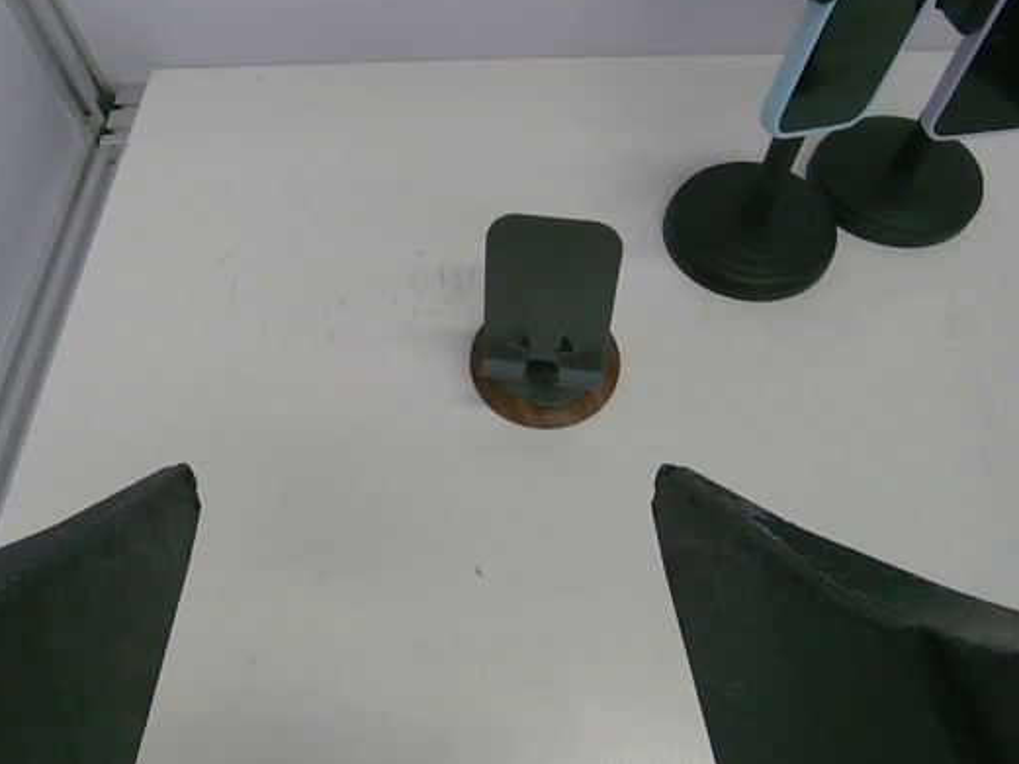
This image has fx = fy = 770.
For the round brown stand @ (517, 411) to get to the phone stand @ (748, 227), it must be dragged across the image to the right.
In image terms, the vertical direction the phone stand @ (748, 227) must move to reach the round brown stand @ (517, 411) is down.
